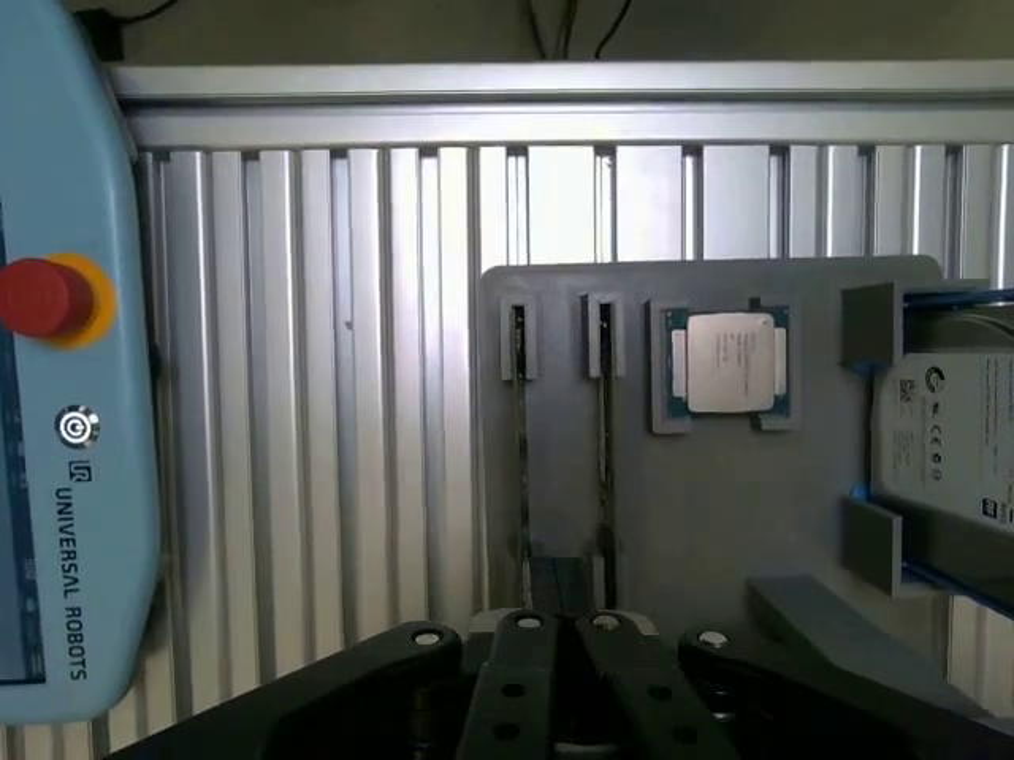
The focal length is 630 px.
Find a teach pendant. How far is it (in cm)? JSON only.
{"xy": [64, 398], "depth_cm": 24.5}
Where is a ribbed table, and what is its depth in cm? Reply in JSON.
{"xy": [319, 398], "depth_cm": 28.9}
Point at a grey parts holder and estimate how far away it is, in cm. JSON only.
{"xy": [713, 524], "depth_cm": 28.2}
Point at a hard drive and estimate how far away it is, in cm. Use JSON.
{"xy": [951, 436], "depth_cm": 22.6}
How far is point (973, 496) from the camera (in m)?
0.217
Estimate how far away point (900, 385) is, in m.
0.253
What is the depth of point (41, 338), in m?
0.228
